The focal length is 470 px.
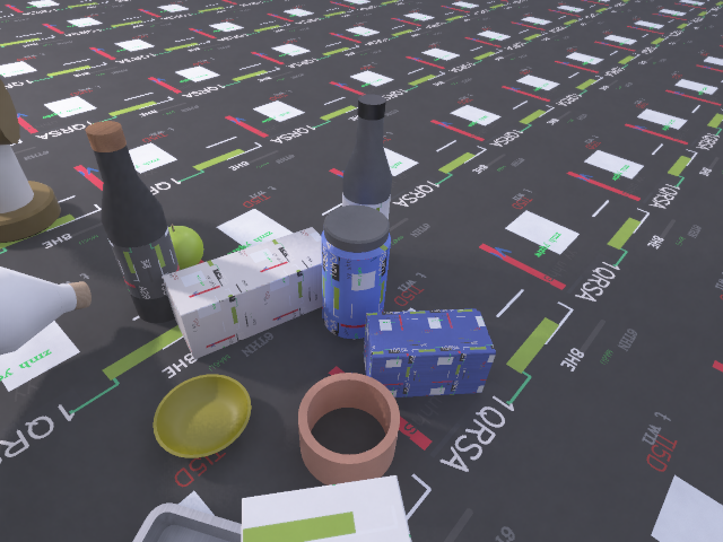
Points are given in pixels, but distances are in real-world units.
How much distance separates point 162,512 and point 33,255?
448 millimetres

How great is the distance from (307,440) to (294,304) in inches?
7.53

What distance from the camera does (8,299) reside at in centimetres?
43.4

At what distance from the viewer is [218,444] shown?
1.443 ft

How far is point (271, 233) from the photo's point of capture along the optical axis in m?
0.700

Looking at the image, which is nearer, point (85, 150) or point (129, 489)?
point (129, 489)

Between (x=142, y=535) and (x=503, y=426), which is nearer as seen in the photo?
(x=142, y=535)

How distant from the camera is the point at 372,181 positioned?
0.542 meters

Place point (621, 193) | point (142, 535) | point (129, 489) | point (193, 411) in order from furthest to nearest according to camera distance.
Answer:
1. point (621, 193)
2. point (193, 411)
3. point (129, 489)
4. point (142, 535)

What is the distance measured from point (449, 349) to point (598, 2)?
2.250 metres

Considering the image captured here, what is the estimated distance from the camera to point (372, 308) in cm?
52.0

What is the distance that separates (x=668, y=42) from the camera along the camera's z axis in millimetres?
1612

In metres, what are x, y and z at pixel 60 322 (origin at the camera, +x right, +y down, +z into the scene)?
(-0.355, 0.061, 0.552)

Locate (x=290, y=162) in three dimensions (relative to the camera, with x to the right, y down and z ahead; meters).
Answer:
(-0.131, -0.202, 0.866)

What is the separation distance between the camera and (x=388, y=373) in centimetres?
46.4

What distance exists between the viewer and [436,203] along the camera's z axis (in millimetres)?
780

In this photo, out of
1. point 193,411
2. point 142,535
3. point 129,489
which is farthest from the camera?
point 193,411

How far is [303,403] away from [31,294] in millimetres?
288

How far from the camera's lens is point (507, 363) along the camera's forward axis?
21.06 inches

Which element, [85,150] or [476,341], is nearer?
[476,341]

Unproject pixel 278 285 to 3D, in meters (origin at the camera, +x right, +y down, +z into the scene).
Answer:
(-0.093, 0.016, 0.524)

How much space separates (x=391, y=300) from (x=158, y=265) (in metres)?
0.279

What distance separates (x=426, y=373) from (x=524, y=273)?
10.47 inches
